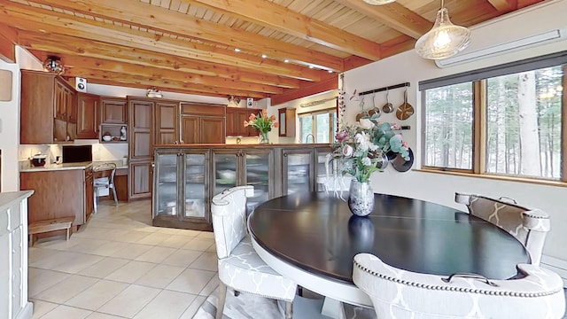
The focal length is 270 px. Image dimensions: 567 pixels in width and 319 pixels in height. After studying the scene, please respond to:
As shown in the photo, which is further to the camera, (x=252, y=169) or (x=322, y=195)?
(x=252, y=169)

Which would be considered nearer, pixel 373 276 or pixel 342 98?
pixel 373 276

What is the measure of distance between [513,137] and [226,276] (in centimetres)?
297

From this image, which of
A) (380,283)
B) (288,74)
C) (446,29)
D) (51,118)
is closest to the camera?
(380,283)

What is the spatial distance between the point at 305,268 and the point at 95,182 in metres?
5.47

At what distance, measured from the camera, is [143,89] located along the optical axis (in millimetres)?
6234

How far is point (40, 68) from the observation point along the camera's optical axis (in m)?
4.21

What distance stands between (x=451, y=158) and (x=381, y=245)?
2.56 m

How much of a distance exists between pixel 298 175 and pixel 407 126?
5.26ft

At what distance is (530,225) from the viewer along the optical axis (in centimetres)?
130

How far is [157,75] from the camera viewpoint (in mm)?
5168

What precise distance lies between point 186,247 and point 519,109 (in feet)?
12.5

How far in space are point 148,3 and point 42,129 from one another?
7.80ft

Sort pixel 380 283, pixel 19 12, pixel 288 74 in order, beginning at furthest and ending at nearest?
1. pixel 288 74
2. pixel 19 12
3. pixel 380 283

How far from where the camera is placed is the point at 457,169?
10.3 feet

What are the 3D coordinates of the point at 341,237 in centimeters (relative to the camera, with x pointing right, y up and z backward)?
(28, -38, -132)

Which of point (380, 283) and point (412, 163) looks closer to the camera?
point (380, 283)

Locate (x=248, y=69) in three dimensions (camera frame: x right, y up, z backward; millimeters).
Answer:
(-624, 1603, -4824)

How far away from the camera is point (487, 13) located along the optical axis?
2854mm

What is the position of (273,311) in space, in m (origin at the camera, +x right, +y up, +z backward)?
(-0.07, -1.09, -1.95)

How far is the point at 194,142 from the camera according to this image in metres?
6.52

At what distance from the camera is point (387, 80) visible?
3.83 meters

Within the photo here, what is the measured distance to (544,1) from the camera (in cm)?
236
